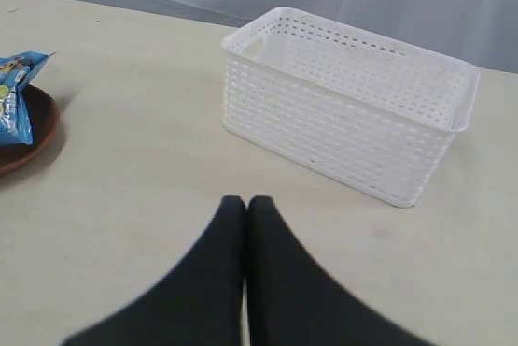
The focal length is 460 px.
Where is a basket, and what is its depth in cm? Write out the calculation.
Location: (364, 108)
Edges: (226, 70), (452, 140)
Span in the image = sqrt((452 - 226)^2 + (140 - 70)^2) = 237 px
True span: about 19.2 cm
Distance = focal length * true span / span in the image = 460 * 19.2 / 237 = 37.3 cm
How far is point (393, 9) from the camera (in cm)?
93.2
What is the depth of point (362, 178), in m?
0.40
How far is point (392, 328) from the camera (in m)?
0.06
